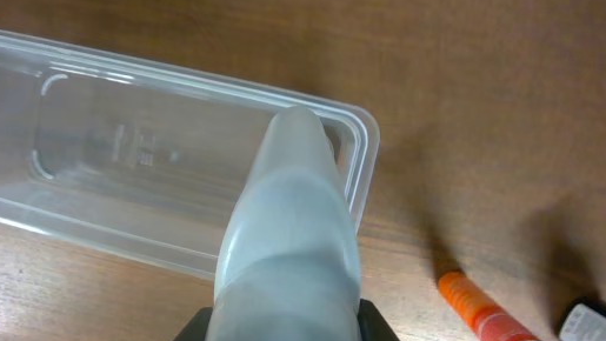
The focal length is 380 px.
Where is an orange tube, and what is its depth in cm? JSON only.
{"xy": [497, 328], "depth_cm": 24.0}
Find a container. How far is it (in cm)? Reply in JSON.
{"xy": [86, 145], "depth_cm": 36.5}
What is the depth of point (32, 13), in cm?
35.8
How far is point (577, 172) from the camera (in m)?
0.319
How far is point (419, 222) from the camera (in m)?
0.339
